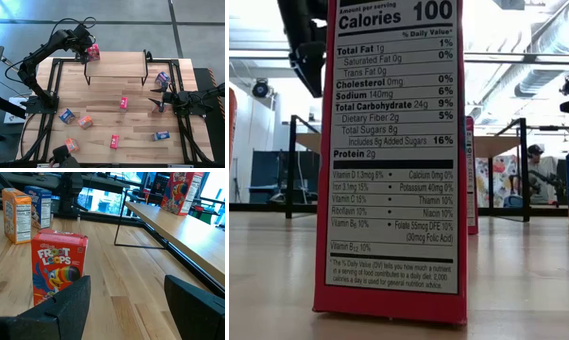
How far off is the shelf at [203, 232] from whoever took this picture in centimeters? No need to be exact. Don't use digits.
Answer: thirty-four centimetres
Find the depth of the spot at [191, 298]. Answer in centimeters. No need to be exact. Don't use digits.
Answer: seven centimetres
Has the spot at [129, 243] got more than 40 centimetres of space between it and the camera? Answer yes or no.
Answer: yes
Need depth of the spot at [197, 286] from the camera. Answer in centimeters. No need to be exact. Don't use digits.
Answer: forty-three centimetres
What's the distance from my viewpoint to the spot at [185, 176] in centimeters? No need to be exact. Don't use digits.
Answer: forty-three centimetres
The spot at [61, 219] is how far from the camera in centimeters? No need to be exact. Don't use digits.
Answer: sixty-eight centimetres
